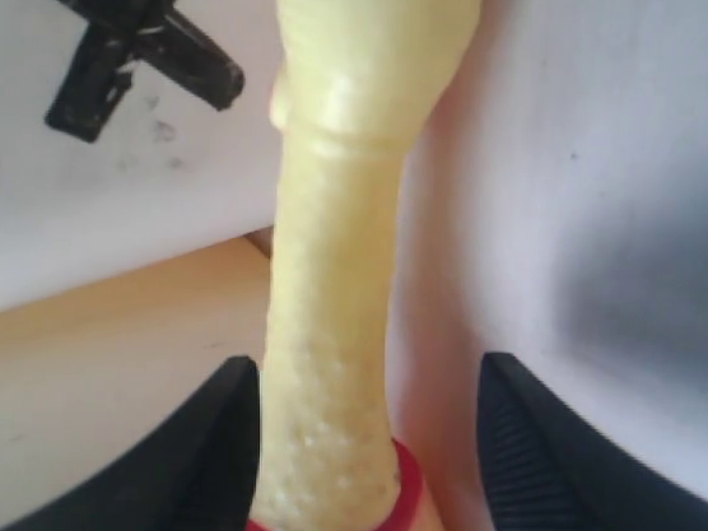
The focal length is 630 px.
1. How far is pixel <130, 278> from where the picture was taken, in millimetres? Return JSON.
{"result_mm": 214}
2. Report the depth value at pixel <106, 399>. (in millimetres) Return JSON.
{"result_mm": 189}
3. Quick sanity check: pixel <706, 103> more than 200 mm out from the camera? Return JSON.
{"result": false}
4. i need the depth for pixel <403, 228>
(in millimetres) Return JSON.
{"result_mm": 167}
